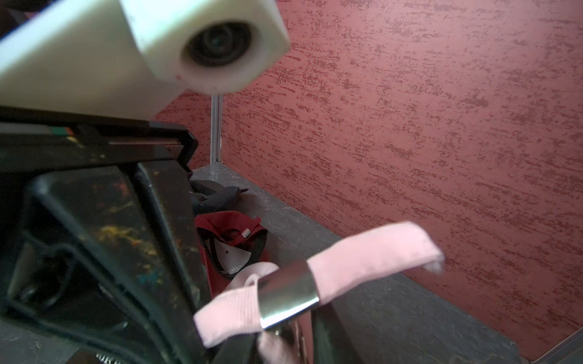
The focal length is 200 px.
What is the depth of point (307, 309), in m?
0.07
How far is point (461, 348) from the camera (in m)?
0.46
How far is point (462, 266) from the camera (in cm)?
51.3
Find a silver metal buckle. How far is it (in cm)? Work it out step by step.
Pixel: (286, 288)
Endpoints: (258, 305), (314, 281)
Span in the image = sqrt((314 - 258)^2 + (305 - 281)^2) = 61 px
Actual span: about 2.0 cm
Depth = focal length * actual span / span in the image = 200 * 2.0 / 61 = 6.6 cm
